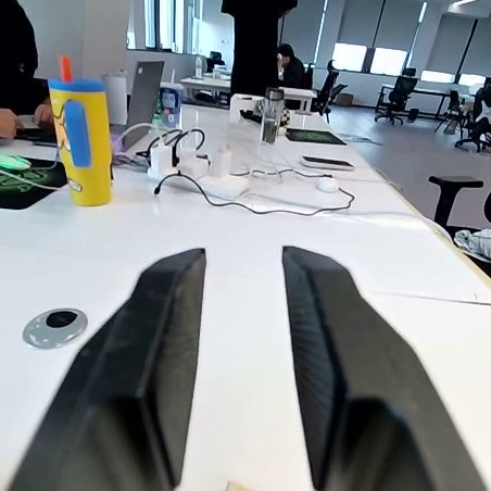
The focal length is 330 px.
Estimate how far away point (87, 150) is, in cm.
54.9
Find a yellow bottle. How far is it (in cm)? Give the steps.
Position in the image: (79, 104)
Opposite edges: (76, 81), (90, 205)
Size in pixels = sqrt((90 - 76)^2 + (205 - 81)^2) = 125 px
Physical size ≈ 20.2 cm
Depth = focal length * physical size / size in pixels = 330 * 20.2 / 125 = 53.3 cm
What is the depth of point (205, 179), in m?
0.719
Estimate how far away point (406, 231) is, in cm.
63.2
